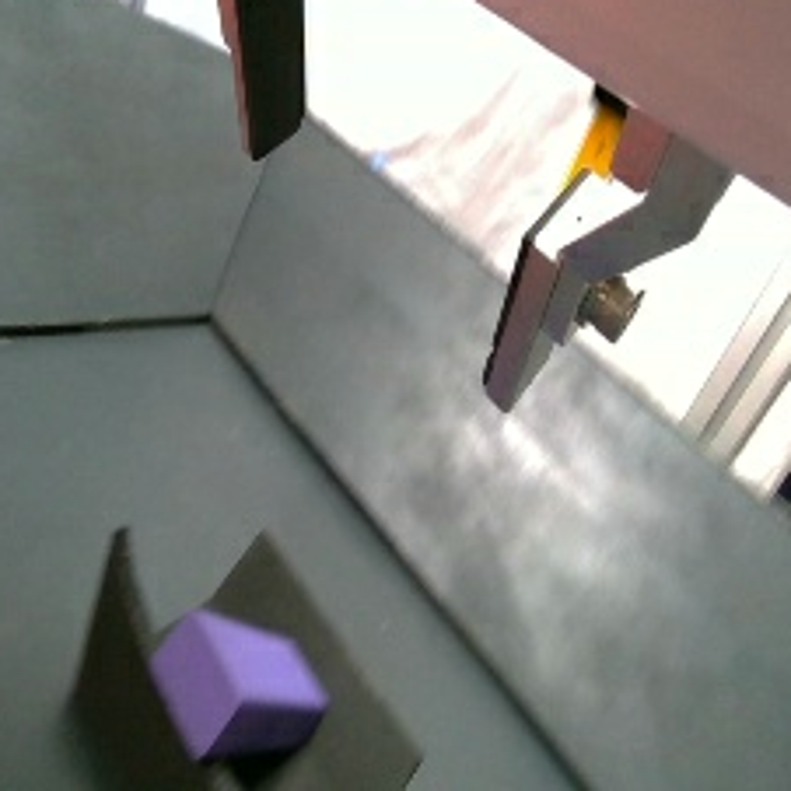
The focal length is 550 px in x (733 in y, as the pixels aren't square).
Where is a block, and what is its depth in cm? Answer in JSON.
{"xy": [229, 687], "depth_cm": 18.2}
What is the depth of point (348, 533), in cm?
40.3
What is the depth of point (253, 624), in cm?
29.0
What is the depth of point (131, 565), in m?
0.213
